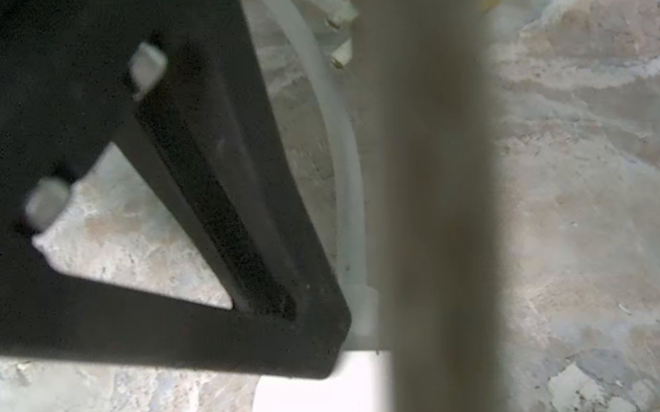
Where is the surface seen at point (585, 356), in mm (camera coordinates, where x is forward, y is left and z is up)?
(128, -65, -36)

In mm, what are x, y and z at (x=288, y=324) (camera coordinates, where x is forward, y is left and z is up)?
(110, 8, -23)

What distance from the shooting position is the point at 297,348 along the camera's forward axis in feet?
0.37

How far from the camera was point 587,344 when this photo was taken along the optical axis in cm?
12.9

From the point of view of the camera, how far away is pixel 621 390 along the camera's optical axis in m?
0.12

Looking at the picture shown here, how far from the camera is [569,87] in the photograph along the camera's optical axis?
0.16 meters

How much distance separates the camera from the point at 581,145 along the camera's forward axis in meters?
0.15

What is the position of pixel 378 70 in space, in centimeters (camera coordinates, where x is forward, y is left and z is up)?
(17.0, -1.6, 3.8)

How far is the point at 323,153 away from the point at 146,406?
81mm

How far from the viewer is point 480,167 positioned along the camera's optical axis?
0.507ft

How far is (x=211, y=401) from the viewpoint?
0.438 feet

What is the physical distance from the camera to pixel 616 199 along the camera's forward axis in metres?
0.15

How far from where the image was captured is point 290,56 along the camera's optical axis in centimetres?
18.0
